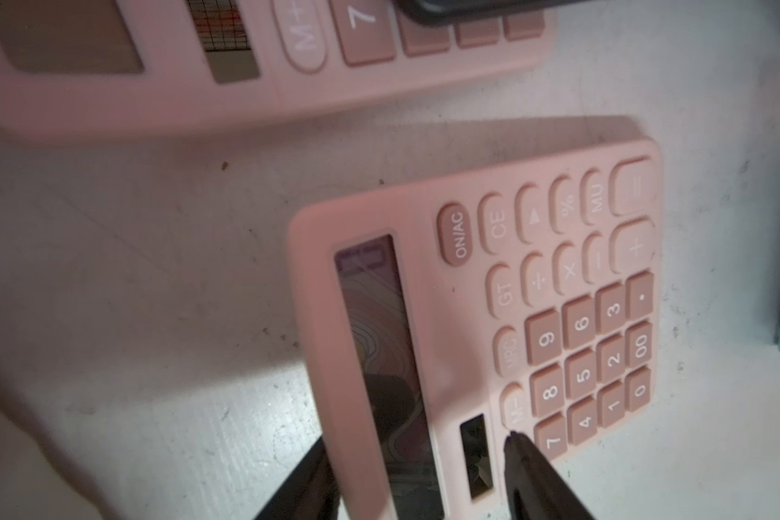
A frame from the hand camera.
Quick sanity check: is the pink calculator at pixel (529, 300) closer than 8.1 cm to the end effector tips? (Y/N)
Y
